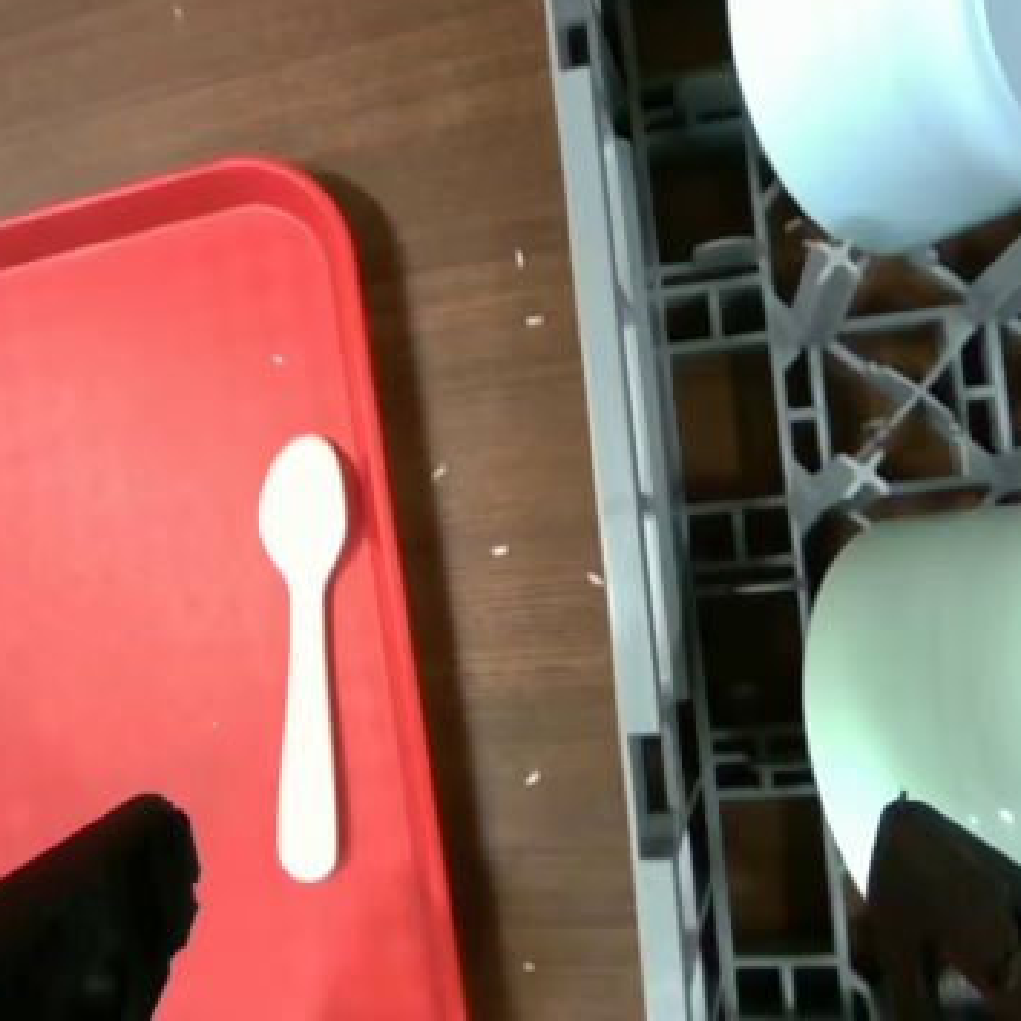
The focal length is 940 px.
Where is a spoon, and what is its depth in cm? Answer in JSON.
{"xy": [300, 493], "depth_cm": 33.8}
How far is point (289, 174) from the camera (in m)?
0.336
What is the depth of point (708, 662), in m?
0.306
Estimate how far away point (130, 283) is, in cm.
36.3
